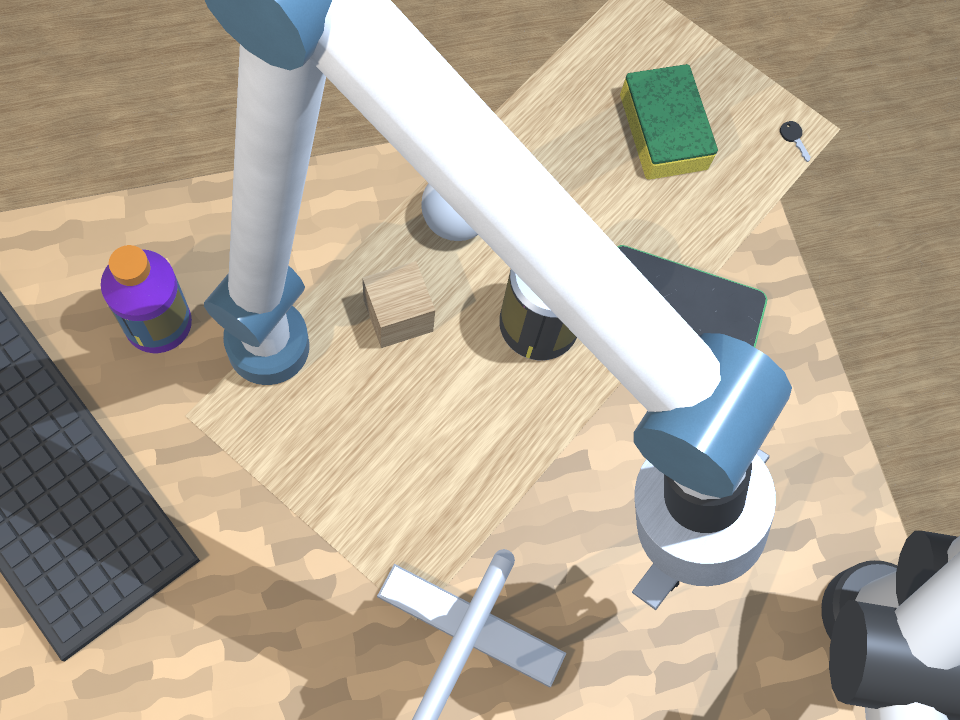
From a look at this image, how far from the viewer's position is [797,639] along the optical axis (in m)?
0.969

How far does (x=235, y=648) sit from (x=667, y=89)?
0.651 m

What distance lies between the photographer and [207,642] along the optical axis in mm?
933

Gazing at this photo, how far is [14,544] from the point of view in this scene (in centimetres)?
93.2

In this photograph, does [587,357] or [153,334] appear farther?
[587,357]

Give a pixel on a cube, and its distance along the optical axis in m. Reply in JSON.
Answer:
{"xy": [398, 304], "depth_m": 0.994}

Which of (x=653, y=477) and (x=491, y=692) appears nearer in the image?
(x=653, y=477)

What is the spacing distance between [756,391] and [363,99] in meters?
0.227

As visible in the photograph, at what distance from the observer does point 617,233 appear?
3.579 ft

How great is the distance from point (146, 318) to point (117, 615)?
0.242m

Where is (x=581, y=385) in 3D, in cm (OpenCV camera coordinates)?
(9.2, 2.3, 103.4)

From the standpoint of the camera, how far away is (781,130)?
1.141 m

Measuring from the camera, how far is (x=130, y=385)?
100.4cm

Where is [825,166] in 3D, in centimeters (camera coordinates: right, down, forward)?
(64.9, -36.3, 214.8)

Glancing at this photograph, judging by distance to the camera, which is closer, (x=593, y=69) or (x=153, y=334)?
(x=153, y=334)

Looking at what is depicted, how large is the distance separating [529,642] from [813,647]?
243 mm

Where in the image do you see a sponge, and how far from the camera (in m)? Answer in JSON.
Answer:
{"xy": [668, 121], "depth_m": 1.096}

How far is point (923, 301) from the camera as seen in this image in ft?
6.771

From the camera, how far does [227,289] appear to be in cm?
89.1
